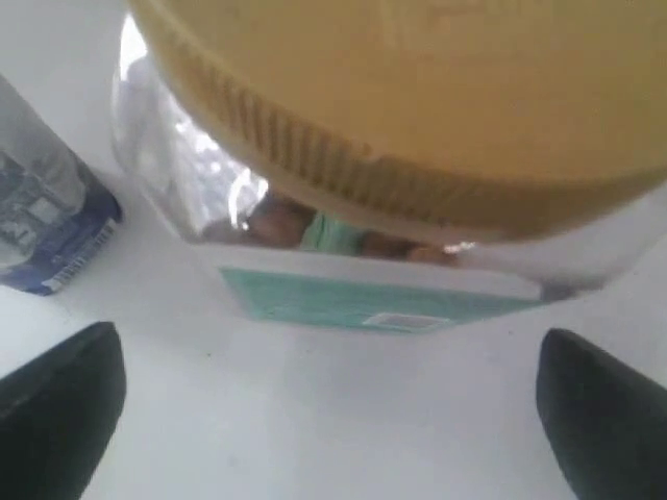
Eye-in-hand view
[request] Find the depth of point (227, 291). Report lengths in cm.
[reply] 20.1 cm
[request] Not the pixel distance, the real one: how far is point (227, 291) from point (188, 466), in cm?
[reply] 6.3 cm
[request] Find the depth of point (50, 98). Report lengths in cm.
[reply] 21.4 cm
[request] Tell which is farther away: point (20, 234) or point (230, 385).
[reply] Point (230, 385)
[request] Give me the depth of point (188, 466). Report lengths in cm.
[reply] 18.3 cm
[request] Depth of point (313, 424) from the viewer, in cm?
[reply] 19.1 cm
